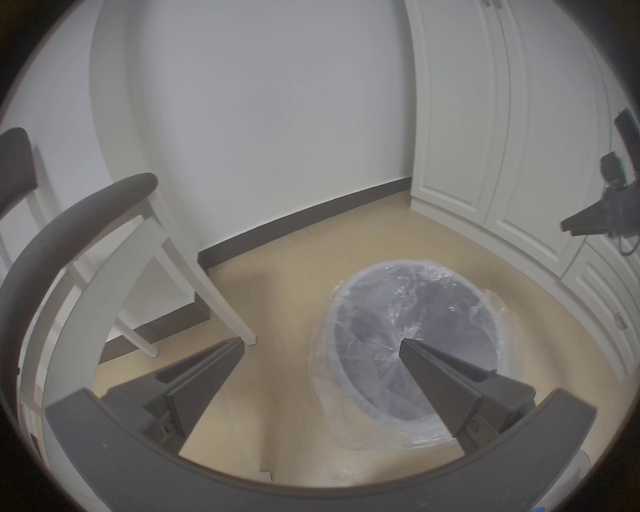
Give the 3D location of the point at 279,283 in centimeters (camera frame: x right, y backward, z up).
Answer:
(-13.9, -58.8, -9.2)

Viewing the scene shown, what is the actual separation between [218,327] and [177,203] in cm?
46.2

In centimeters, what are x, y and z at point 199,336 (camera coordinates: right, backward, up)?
(-37.6, -44.4, -24.9)

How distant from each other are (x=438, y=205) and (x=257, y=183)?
81.8cm

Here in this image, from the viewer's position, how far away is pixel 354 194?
0.895 metres

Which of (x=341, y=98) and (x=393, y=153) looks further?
(x=393, y=153)

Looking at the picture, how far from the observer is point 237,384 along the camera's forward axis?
0.337 metres

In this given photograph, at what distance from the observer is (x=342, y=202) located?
883mm

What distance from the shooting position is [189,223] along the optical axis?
560 millimetres

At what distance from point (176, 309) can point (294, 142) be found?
0.724m

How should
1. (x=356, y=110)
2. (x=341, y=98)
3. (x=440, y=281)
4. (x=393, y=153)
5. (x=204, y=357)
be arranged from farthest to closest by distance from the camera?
(x=393, y=153) → (x=356, y=110) → (x=341, y=98) → (x=440, y=281) → (x=204, y=357)

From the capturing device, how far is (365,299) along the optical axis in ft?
0.805

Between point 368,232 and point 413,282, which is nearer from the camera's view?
point 413,282

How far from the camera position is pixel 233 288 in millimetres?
590

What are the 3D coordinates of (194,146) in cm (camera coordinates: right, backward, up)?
(-41.9, -43.7, 37.0)

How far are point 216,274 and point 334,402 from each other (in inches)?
26.88

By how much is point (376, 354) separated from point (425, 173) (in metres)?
0.821

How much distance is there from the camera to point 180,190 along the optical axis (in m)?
0.485

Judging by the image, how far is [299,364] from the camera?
37.3 cm

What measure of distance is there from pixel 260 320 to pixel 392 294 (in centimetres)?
38.8

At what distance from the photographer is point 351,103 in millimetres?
607

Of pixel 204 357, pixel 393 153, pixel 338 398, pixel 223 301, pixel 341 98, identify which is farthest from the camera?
pixel 393 153

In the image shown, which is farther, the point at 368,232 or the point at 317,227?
the point at 317,227
